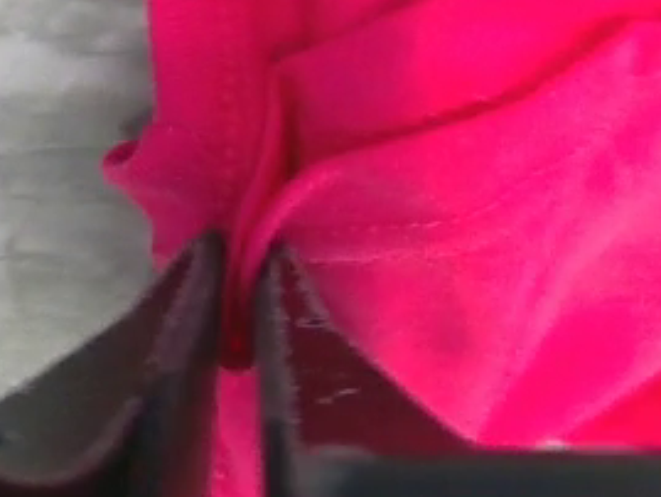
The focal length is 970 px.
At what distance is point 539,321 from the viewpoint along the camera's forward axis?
0.18 m

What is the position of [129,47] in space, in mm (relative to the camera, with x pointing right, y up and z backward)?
(-32, 32, -150)

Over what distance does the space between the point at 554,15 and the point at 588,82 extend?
0.01m

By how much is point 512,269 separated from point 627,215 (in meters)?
0.03

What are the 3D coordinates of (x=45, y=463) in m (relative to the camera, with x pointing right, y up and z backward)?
(-0.020, -0.015, -0.067)

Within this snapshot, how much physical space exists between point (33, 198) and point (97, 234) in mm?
14

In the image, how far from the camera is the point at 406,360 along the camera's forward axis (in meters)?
0.17

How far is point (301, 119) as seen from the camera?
0.473ft

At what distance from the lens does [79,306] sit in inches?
7.05

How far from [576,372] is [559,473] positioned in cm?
16.5

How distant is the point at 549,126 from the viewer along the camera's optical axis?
0.15 m

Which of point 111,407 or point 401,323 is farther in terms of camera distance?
point 401,323

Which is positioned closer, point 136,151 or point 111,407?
point 111,407

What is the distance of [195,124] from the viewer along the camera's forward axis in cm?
14.1

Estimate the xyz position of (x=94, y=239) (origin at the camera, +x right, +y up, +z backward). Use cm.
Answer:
(-4.2, 0.2, -17.1)

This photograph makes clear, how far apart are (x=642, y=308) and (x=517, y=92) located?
0.06 meters

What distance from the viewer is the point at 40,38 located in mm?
144

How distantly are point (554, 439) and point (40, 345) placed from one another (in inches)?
4.14

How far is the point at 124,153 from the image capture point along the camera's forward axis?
0.15 metres

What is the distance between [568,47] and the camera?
14.4cm
